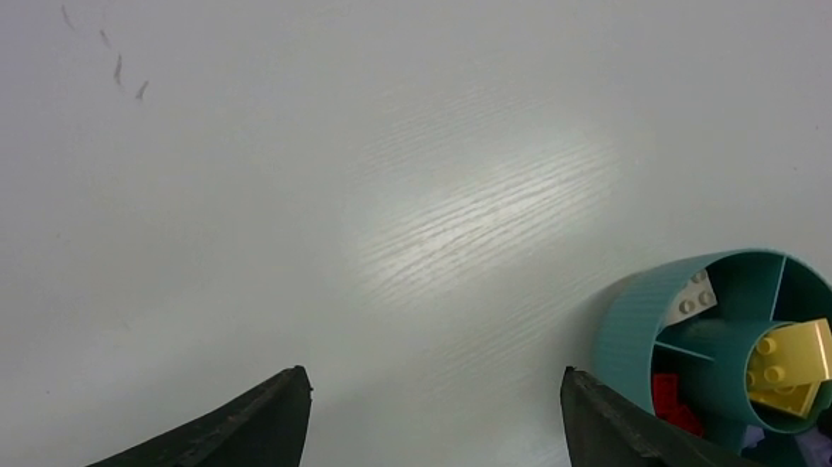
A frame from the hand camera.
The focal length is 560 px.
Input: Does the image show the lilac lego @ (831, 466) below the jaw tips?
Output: Yes.
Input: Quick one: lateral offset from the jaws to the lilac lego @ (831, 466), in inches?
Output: Close to 8.4 inches to the right.
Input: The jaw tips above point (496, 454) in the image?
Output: Yes.
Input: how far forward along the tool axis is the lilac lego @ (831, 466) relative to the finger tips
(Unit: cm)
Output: Around 4.6 centimetres forward.
